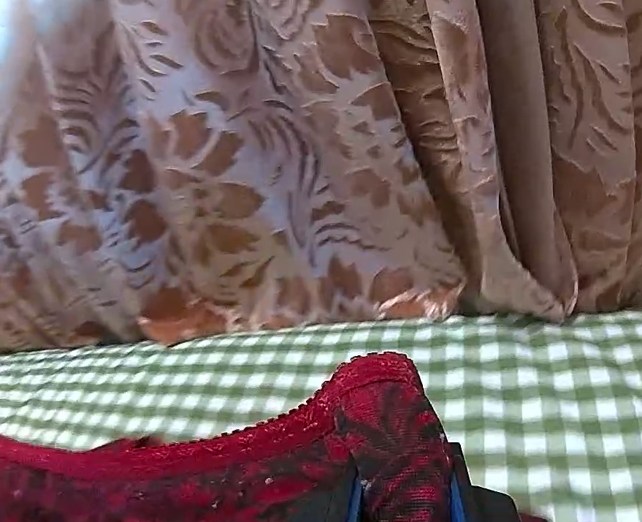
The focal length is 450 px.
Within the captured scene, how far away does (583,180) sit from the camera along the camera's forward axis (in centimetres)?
28.4

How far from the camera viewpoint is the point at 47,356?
1.813 ft

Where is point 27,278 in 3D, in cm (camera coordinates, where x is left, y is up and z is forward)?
(38.2, -0.1, 49.5)

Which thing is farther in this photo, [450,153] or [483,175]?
[450,153]

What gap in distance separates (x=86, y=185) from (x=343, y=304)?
0.962 feet

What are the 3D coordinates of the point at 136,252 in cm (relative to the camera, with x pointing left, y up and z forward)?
(20.0, 1.6, 46.2)

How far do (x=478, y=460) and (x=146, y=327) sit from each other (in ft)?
1.305

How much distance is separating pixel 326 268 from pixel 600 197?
0.261 m

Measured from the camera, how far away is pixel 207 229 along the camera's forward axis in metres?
0.441

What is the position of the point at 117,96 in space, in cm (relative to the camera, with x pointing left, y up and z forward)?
(20.4, 16.7, 39.5)

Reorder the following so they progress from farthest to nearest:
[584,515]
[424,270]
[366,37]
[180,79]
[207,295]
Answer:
[207,295], [424,270], [180,79], [366,37], [584,515]

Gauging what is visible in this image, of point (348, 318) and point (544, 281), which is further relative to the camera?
point (348, 318)

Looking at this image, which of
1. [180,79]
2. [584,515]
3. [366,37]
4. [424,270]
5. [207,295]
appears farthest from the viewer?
[207,295]

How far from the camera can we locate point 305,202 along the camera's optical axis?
40.9cm

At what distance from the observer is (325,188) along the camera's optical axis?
41.1 cm

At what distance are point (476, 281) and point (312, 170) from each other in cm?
18.0

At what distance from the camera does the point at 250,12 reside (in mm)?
331

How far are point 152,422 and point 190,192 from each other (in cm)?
21.0

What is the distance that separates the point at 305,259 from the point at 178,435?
201 millimetres

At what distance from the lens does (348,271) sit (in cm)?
45.1

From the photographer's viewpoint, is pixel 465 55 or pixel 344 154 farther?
pixel 344 154

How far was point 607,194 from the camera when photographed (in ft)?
0.913

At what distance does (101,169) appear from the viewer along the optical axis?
0.402 m
